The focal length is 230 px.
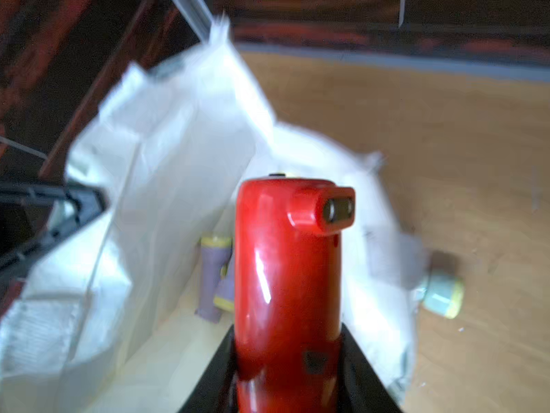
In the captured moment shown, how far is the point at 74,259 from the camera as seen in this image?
15.9 cm

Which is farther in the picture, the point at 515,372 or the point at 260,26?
the point at 260,26

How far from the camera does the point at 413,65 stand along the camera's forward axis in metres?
0.38

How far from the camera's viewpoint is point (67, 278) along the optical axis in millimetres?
161

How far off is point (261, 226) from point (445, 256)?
314 mm

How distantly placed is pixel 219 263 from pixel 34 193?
0.21 metres

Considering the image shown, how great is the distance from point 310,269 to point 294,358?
0.03 metres

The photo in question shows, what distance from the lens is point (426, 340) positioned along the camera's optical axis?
0.27m

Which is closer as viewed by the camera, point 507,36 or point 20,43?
point 507,36

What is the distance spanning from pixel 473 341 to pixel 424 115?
0.937 ft

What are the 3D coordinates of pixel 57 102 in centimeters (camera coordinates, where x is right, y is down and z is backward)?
(-38.7, -17.3, -41.7)

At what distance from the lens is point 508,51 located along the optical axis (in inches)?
12.53

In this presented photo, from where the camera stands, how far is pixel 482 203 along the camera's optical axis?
0.29 metres

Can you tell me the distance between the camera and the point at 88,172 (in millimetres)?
139

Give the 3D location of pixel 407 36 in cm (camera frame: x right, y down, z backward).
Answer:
(21.5, -25.7, -37.0)

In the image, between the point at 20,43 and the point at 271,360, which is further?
the point at 20,43

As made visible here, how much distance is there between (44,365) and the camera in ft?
0.55
